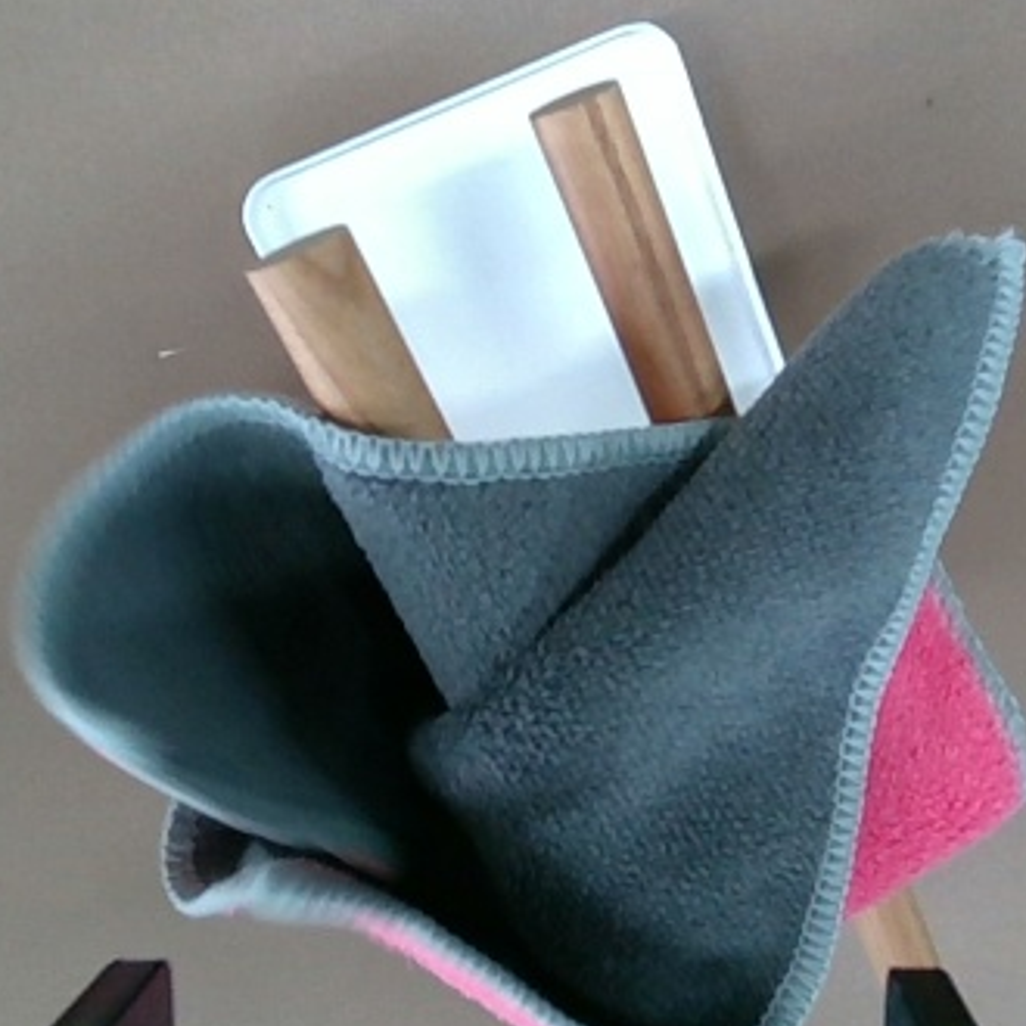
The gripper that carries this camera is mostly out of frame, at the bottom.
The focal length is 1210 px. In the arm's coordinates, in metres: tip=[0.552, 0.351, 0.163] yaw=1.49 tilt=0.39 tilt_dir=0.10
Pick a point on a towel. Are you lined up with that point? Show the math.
Towel: at (545, 716)
Going straight down, the gripper lands at: (533, 861)
Offset right in the image ≈ 0.003 m
Offset up in the image ≈ 0.026 m
Image right, in the arm's axes = (cos(yaw), sin(yaw)) = (cos(1.49), sin(1.49)) = (0.081, 0.997)
Image up, in the arm's axes = (-sin(yaw), cos(yaw)) = (-0.997, 0.081)
Move = offset right * image right + offset up * image up = 0.003 * (0.081, 0.997) + 0.026 * (-0.997, 0.081) = (-0.026, 0.005) m
New position = tip + move = (0.552, 0.351) + (-0.026, 0.005) = (0.526, 0.356) m
Distance to move = sqrt((-0.026)^2 + 0.005^2) = 0.026 m
Lined up (within 0.02 m)? 0.026 >= 0.02, so no
